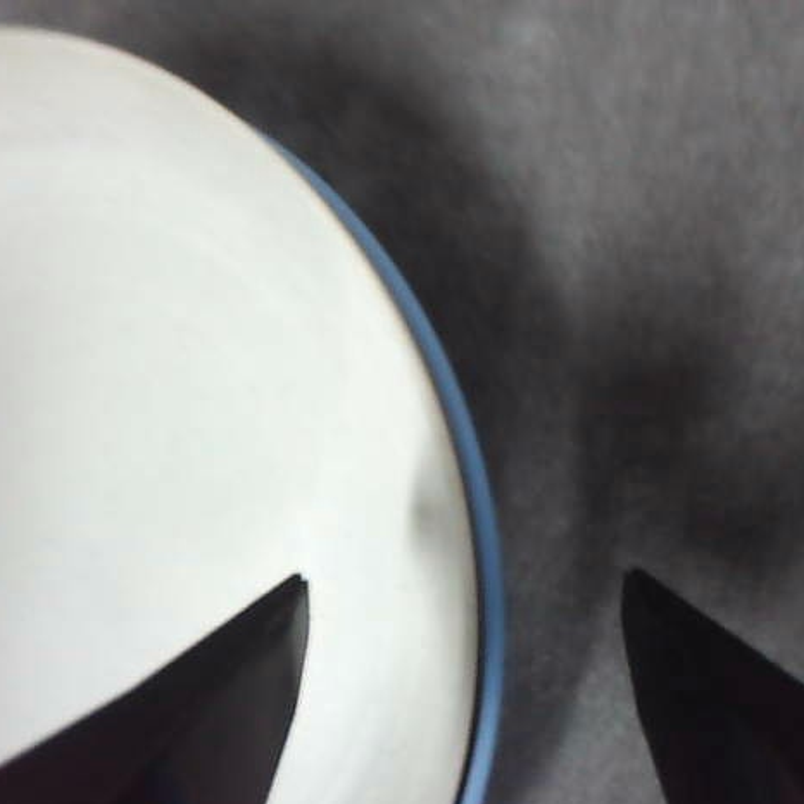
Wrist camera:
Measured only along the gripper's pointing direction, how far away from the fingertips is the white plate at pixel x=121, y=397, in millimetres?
Still 52 millimetres.
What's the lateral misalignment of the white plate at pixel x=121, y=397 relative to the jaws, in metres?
Best guess: 0.073 metres left.
